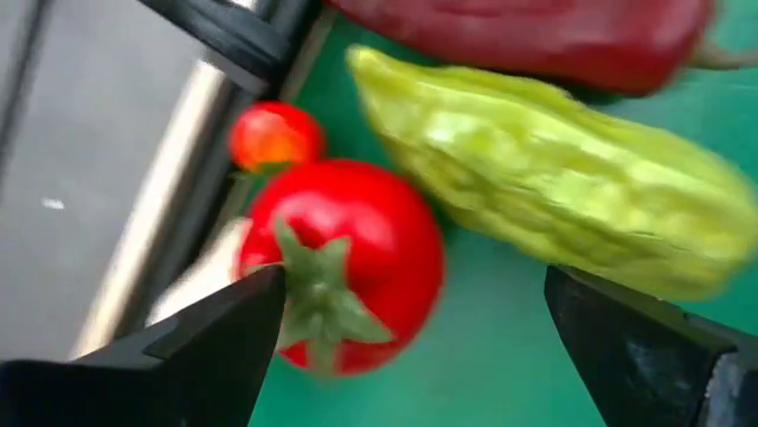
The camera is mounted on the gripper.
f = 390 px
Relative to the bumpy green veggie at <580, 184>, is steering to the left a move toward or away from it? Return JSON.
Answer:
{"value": "away from"}
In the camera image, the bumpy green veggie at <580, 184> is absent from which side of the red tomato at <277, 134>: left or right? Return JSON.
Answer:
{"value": "left"}
